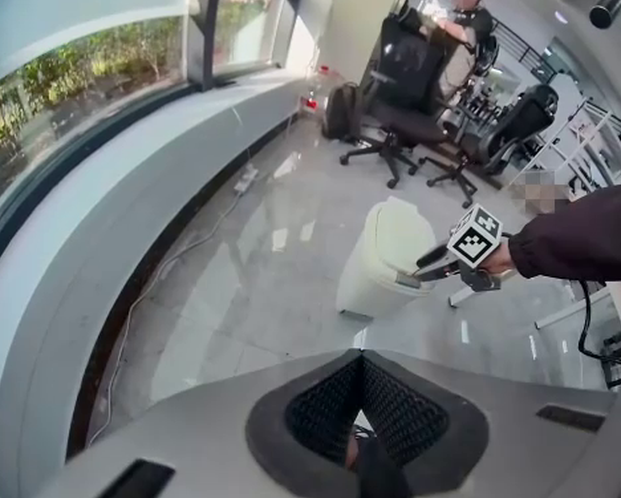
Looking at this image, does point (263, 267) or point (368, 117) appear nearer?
point (263, 267)

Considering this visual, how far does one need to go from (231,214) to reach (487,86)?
691.6cm

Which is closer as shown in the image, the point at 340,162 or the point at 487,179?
the point at 340,162

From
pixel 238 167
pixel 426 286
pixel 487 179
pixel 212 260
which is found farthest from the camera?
pixel 487 179

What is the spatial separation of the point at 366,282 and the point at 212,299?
1.866ft

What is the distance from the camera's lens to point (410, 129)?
945 mm

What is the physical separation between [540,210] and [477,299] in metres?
2.802

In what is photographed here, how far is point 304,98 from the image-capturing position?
1.373 m

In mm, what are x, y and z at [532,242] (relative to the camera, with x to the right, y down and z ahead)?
(340, -12, 192)

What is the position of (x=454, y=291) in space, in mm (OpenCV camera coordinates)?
(766, 236, 883)

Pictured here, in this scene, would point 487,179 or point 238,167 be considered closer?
point 238,167

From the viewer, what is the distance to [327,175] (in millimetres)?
1225

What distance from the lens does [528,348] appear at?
69.8 centimetres

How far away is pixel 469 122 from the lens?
1021 mm

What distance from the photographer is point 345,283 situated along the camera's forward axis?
0.654 m

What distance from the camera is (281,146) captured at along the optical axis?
1327 mm

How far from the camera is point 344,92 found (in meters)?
1.246

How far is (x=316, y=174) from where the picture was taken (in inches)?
47.77

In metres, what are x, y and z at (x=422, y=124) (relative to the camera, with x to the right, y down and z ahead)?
(0.682, -0.822, 1.027)

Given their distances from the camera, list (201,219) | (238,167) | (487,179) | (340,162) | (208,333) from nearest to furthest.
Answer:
(208,333) < (201,219) < (238,167) < (340,162) < (487,179)

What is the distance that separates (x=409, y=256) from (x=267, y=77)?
147.1cm

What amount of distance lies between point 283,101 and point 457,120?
1.331 metres

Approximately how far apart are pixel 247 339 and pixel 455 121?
1.959 metres
